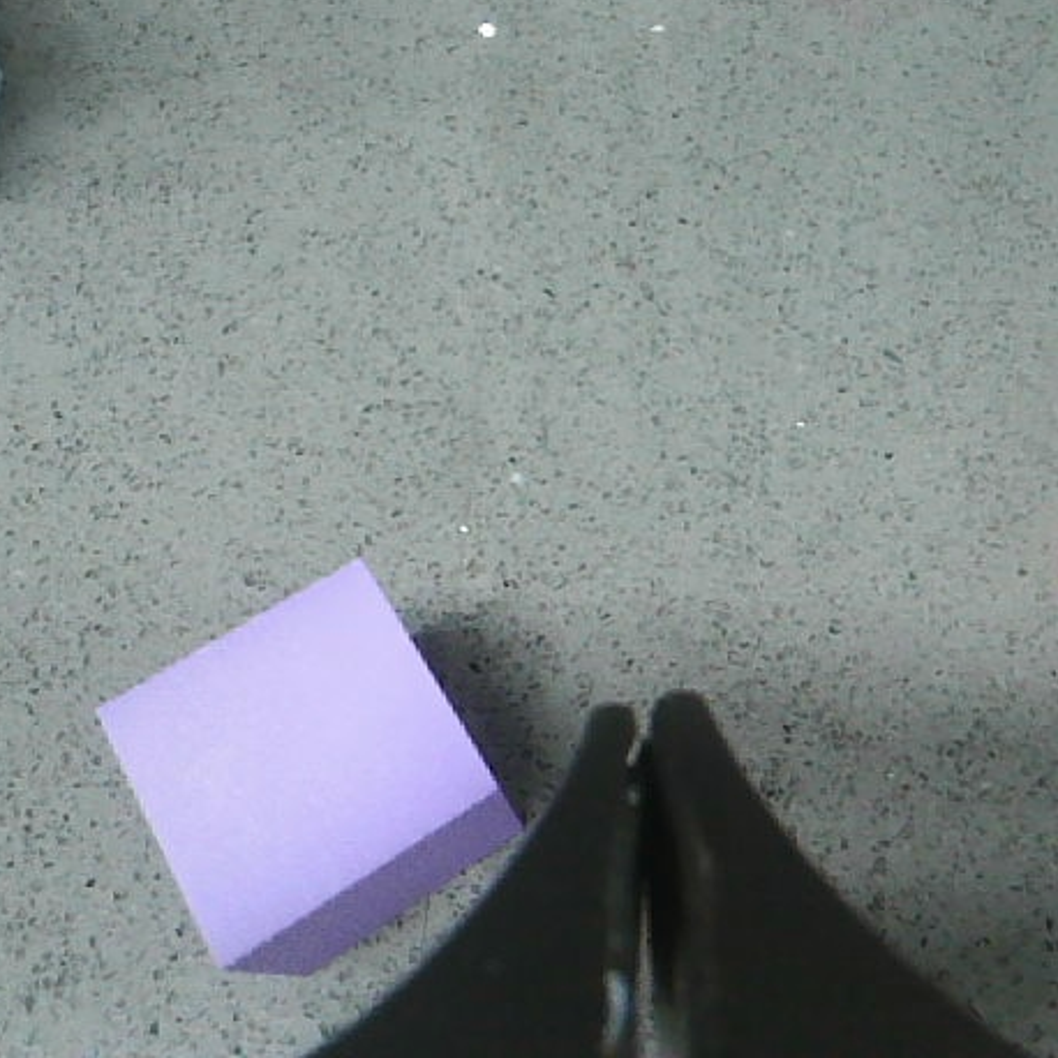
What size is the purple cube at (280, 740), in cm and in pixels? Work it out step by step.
Real size ≈ 7.6 cm
Opposite edges: (221, 638), (386, 922)
Apparent size = √((386 - 221)² + (922 - 638)²) = 328 px
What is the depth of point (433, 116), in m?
0.375
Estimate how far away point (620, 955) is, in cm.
7.6
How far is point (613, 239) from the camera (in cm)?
35.7
